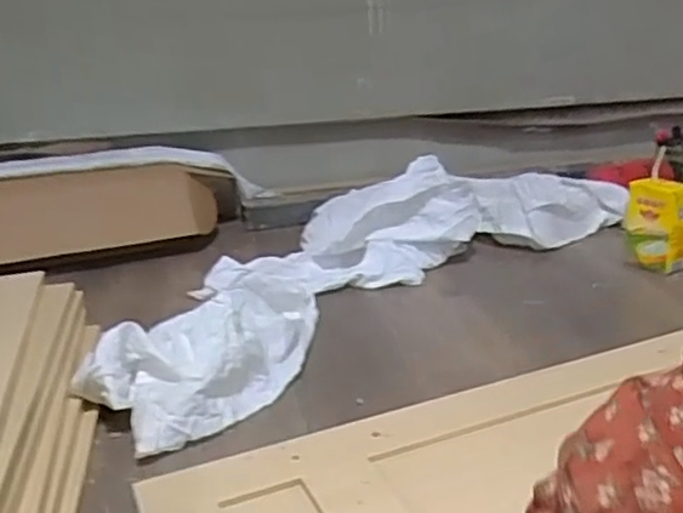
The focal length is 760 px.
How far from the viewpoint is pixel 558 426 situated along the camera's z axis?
585 millimetres

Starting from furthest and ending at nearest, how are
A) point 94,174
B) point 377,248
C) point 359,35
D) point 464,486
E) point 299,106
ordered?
point 299,106, point 359,35, point 94,174, point 377,248, point 464,486

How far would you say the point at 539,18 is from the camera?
4.496ft

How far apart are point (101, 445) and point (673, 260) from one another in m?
0.668

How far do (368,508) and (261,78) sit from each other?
1.013 meters

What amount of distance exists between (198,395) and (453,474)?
0.208 meters

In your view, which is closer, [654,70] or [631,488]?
[631,488]

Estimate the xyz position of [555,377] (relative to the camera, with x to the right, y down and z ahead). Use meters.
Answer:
(0.184, 0.105, 0.648)

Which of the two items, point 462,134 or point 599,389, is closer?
point 599,389

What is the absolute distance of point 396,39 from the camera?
50.59 inches

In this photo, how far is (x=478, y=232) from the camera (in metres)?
1.038

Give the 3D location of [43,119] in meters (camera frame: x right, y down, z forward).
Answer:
(-0.577, -0.267, 1.517)

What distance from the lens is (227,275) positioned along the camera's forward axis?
0.830 meters

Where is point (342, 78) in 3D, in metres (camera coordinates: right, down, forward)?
(0.003, -0.316, 1.345)

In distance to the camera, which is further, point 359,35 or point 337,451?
point 359,35

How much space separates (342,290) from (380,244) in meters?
0.082

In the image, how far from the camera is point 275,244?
1132mm

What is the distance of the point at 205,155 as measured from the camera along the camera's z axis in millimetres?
1403

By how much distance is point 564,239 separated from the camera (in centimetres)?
104.7

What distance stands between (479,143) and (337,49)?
0.375 meters

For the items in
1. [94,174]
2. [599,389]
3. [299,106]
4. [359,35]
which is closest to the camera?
[599,389]

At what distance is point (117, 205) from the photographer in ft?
3.652

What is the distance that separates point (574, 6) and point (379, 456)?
1.099m
